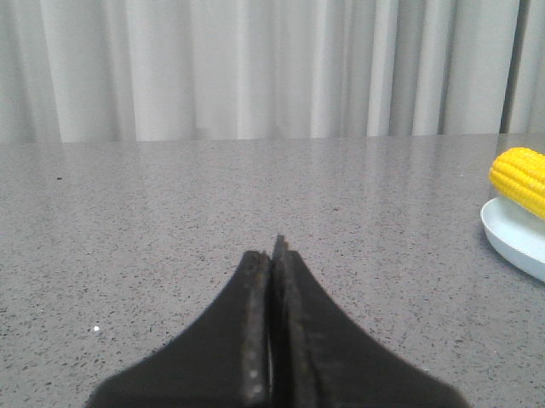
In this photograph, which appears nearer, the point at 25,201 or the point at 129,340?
the point at 129,340

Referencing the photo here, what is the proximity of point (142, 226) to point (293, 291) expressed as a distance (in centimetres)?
33.7

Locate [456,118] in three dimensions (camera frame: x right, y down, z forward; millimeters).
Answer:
(343, -124, 784)

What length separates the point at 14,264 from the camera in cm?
33.7

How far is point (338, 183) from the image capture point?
517 millimetres

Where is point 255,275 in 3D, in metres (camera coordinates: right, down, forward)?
(-0.004, 0.022, 0.101)

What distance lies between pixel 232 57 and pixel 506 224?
19.65 inches

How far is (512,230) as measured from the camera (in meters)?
0.367

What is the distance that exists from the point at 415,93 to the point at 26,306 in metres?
0.682

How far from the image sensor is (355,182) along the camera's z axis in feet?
1.693

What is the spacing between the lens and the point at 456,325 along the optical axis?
25.8cm

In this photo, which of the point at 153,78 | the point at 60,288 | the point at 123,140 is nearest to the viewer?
the point at 60,288

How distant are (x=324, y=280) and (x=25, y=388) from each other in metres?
0.191

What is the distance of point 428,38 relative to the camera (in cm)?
72.0

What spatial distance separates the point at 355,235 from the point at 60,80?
57.6 cm

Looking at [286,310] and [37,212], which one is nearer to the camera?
[286,310]

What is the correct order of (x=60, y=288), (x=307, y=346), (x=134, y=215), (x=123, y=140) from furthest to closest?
(x=123, y=140), (x=134, y=215), (x=60, y=288), (x=307, y=346)

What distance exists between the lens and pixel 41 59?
70.0 centimetres

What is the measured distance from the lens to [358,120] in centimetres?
76.7

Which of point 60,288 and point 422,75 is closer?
point 60,288

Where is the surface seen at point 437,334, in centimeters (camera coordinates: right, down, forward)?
(9.8, 8.9, 25.0)

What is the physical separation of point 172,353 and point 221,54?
0.691 meters

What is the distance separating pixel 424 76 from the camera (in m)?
0.740
